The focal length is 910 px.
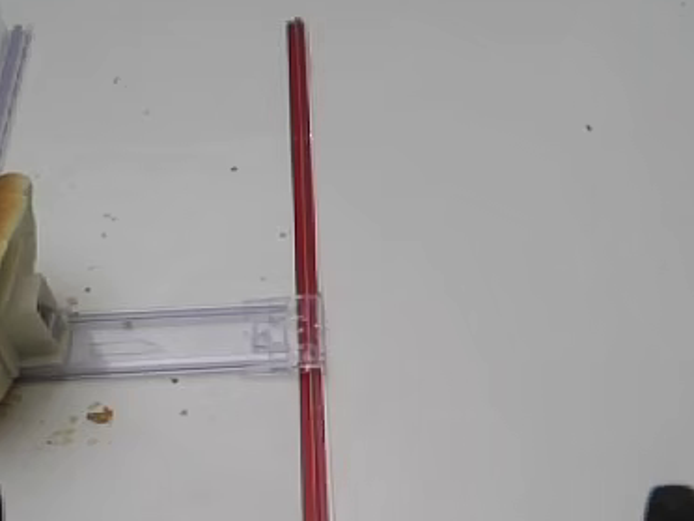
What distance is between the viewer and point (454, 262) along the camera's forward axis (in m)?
0.43

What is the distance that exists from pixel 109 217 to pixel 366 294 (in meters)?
0.14

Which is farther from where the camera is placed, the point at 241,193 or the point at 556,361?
the point at 241,193

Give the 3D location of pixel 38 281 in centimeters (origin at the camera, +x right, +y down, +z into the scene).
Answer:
(-12.8, 0.9, 37.4)

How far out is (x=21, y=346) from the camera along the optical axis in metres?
0.37

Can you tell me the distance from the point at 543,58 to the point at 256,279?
221 millimetres

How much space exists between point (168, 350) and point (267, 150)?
13.2 centimetres

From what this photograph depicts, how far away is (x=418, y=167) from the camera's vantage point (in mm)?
474

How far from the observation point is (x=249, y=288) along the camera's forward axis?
424mm

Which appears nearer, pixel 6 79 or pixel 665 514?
pixel 665 514

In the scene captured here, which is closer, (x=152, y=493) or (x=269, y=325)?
(x=152, y=493)

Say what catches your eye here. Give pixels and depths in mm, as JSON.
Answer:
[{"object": "red strip", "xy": [306, 352], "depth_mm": 401}]

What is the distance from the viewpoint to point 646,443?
1.224 ft

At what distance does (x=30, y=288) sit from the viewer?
36.5 centimetres

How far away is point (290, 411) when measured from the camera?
38.2cm

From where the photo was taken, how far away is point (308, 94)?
510 millimetres

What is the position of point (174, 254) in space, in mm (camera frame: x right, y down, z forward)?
(-83, -3, 437)

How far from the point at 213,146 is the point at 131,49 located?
97 mm
